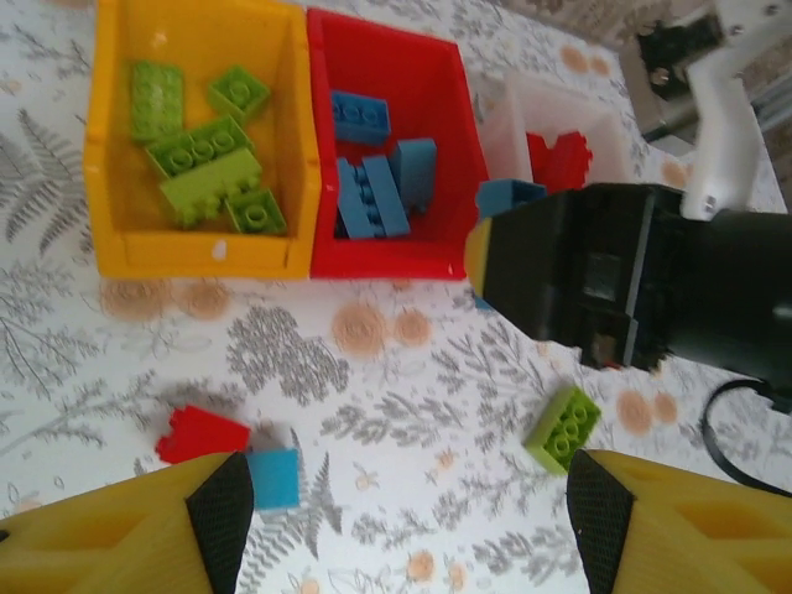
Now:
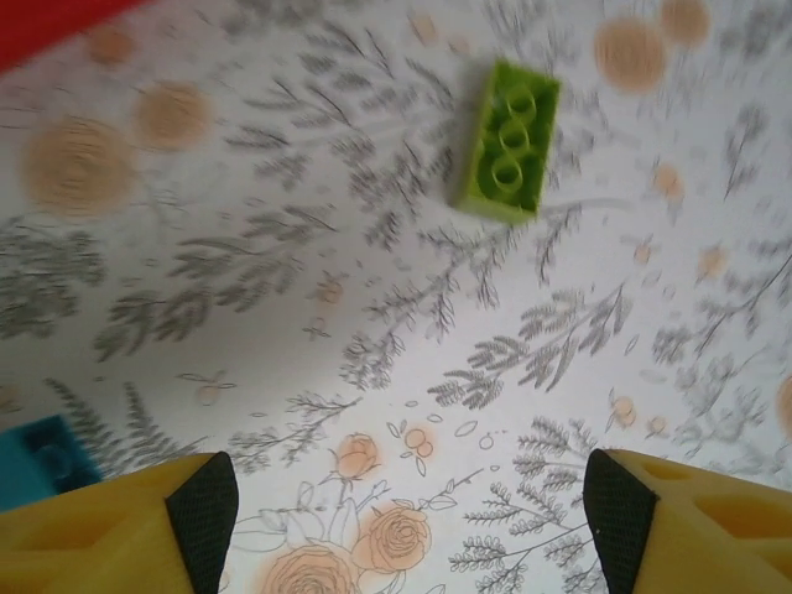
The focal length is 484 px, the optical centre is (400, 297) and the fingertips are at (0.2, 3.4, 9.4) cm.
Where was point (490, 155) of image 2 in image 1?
[557, 431]
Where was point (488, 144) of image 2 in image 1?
[557, 424]
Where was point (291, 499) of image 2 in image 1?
[376, 573]
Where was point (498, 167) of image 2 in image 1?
[559, 439]
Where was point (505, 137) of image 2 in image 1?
[566, 426]
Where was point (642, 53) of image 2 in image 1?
[640, 416]
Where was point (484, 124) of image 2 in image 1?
[559, 414]
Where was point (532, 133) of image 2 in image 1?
[580, 431]
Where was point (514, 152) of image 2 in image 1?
[568, 436]
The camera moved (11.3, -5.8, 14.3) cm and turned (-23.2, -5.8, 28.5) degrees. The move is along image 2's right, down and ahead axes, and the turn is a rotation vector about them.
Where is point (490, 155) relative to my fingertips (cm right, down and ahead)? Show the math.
In image 1: (557, 431)
Lens distortion: small
With the camera's turn undone = (557, 431) rotated by (23.2, 5.8, -28.5) degrees = (611, 133)
Disparity in x = 611 − 490 = 121 px
Pixels from centre = 611 − 400 = 211 px
Depth = (focal length × move right − pixels from centre × move ahead) / disparity = (484 × 11.3 − 211 × 14.3) / 121 = (5469.2 − 3017.3) / 121 = 2451.9 / 121 = 20.3 cm
Right of the camera = (x − centre x) × depth / focal length = (490 − 400) × 20.3 / 484 = 3.8 cm
Down from the camera = (y − centre y) × depth / focal length = (155 − 297) × 20.3 / 484 = -6.0 cm
From the fingertips = (right, down, depth) − fingertips = (3.8, -6.0, 20.3) − (0.2, 3.4, 9.4) = (3.6, -9.4, 10.9) cm
If I closed now, would that point be between the fingertips? no
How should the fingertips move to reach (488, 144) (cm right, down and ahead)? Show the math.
In image 1: (557, 424)
Lens distortion: small
With the camera's turn undone = (557, 424) rotated by (23.2, 5.8, -28.5) degrees = (609, 126)
Disparity in x = 609 − 488 = 121 px
Pixels from centre = 609 − 400 = 209 px
Depth = (focal length × move right − pixels from centre × move ahead) / disparity = (484 × 11.3 − 209 × 14.3) / 121 = (5469.2 − 2988.7) / 121 = 2480.5 / 121 = 20.5 cm
Right of the camera = (x − centre x) × depth / focal length = (488 − 400) × 20.5 / 484 = 3.7 cm
Down from the camera = (y − centre y) × depth / focal length = (144 − 297) × 20.5 / 484 = -6.5 cm
From the fingertips = (right, down, depth) − fingertips = (3.7, -6.5, 20.5) − (0.2, 3.4, 9.4) = (3.5, -9.9, 11.1) cm
If I closed now, would that point be between the fingertips? no
